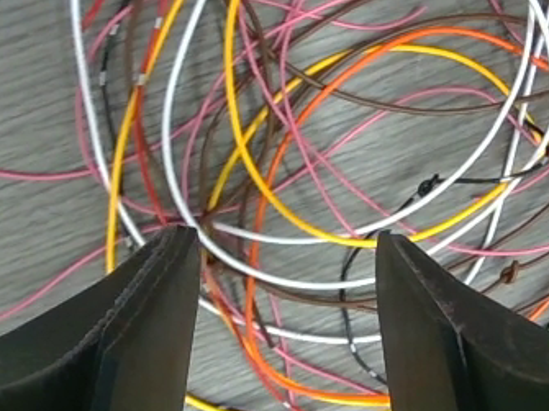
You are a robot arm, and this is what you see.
> Quick one: depth of point (179, 92)? Reply in plain English.
Close to 7.0in.
> how far point (279, 248) from point (213, 192)
Reply in plain English.
1.1in
> What's the distance to point (153, 356) from the camera position? Reply in plain English.
Around 4.1in.
> Give an estimate of the distance between point (256, 84) and point (528, 76). Reply in plain English.
About 3.3in, straight-line.
